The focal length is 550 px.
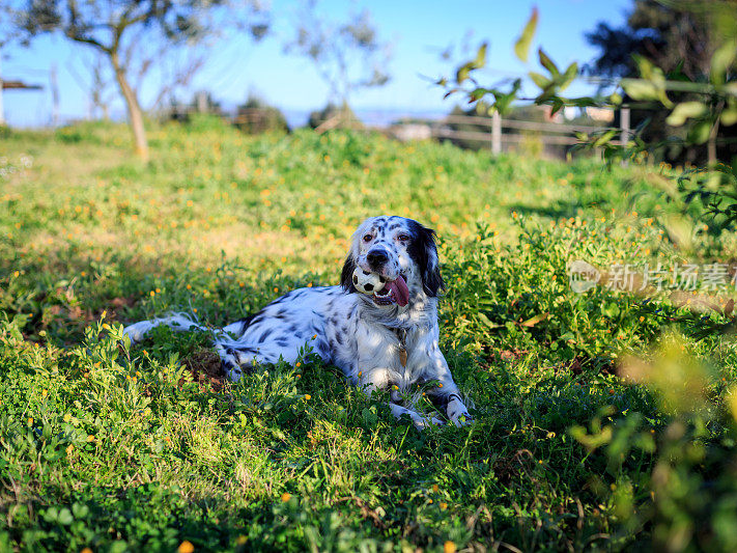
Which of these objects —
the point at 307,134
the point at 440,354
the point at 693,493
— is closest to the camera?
the point at 693,493

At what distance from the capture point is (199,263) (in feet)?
17.9

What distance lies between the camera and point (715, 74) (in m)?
1.18

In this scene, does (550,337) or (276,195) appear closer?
(550,337)

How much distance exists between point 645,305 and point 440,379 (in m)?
1.16

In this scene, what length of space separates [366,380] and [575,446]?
3.93 ft

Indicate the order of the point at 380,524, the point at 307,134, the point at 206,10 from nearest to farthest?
the point at 380,524 → the point at 307,134 → the point at 206,10

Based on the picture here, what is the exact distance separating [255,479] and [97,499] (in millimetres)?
574

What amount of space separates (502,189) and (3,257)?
6.53 m

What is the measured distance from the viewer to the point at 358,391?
2921 millimetres

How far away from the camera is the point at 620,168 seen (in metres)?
10.1

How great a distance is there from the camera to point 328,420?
2741mm

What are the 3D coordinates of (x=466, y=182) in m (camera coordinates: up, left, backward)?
(1.50, -1.57, -8.72)

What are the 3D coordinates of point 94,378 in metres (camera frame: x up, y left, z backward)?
(-0.51, 1.36, -2.78)

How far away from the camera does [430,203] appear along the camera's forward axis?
24.9 feet

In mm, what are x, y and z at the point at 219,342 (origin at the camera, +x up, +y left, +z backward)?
(-427, 959, -3569)

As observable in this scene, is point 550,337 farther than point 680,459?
Yes

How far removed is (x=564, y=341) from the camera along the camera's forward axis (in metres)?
3.66

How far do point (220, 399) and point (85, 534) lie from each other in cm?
119

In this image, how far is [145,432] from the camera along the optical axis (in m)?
2.63

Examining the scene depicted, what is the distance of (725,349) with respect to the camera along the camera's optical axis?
3.29 metres

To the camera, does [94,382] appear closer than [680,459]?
No

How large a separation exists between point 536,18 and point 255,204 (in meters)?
7.18
